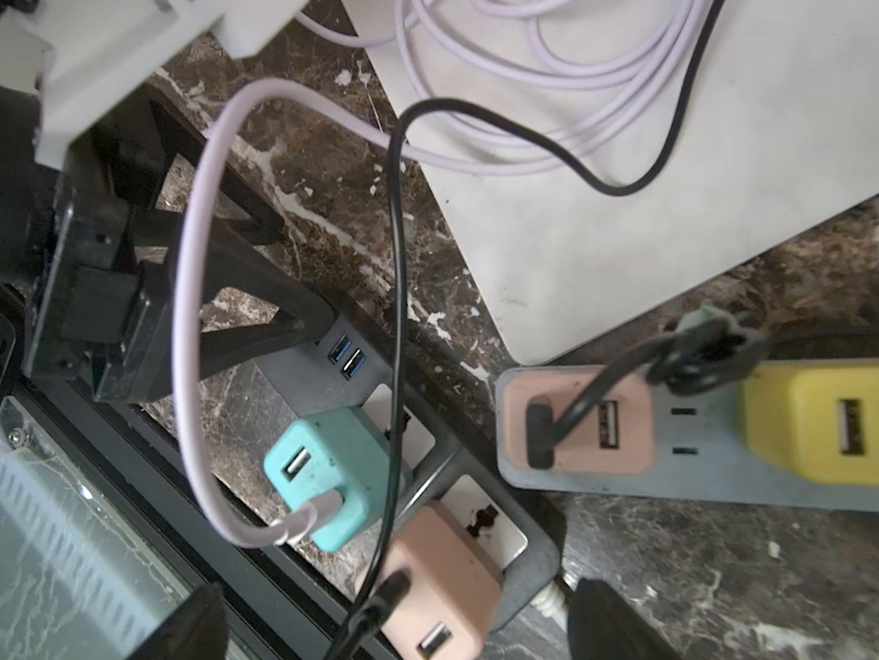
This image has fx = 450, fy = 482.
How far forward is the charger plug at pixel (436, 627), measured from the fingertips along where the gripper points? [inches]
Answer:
1.2 in.
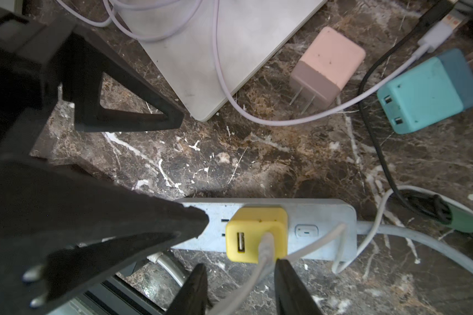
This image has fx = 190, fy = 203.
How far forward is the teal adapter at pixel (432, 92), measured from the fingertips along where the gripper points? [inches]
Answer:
3.1 in.
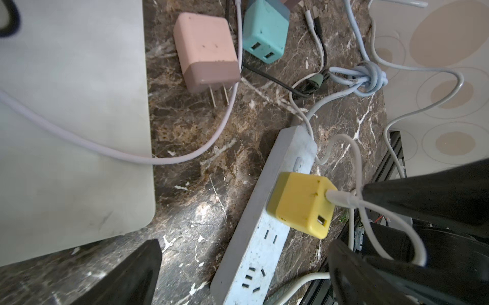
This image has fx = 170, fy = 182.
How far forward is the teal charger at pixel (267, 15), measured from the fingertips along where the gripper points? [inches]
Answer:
5.1 in.
